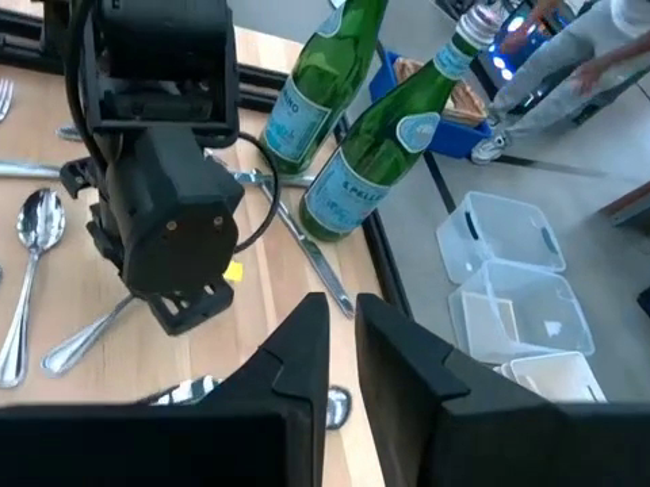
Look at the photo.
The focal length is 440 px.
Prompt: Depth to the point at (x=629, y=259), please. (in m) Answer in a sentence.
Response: The z-distance from the camera to the point at (x=629, y=259) is 2.82 metres.

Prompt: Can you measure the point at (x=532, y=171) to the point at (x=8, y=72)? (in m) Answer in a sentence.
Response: The vector from the point at (x=532, y=171) to the point at (x=8, y=72) has a length of 2.94 metres.

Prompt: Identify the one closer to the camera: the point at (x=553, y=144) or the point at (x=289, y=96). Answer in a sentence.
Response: When the point at (x=553, y=144) and the point at (x=289, y=96) are compared by distance to the camera, the closer is the point at (x=289, y=96).

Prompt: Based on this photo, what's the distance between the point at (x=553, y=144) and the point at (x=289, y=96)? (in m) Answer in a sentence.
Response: Going straight from the point at (x=553, y=144) to the point at (x=289, y=96) covers 3.25 metres.

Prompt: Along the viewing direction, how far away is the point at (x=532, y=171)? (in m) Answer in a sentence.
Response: The distance between the lens and the point at (x=532, y=171) is 2.87 metres.

